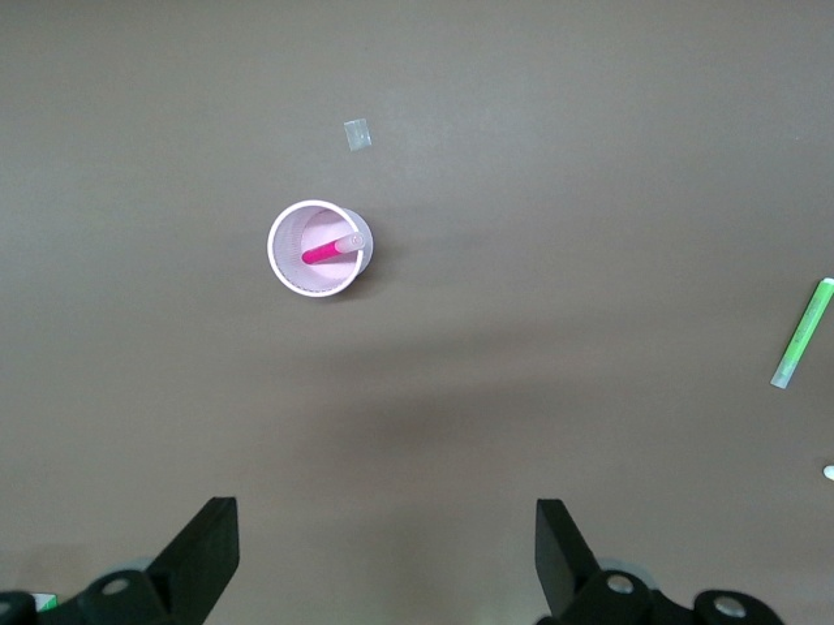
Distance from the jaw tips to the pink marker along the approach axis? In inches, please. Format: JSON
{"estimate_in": 12.2}
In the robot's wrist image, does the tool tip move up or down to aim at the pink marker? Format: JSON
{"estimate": "up"}
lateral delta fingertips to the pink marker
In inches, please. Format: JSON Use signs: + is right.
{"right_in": -2.2}
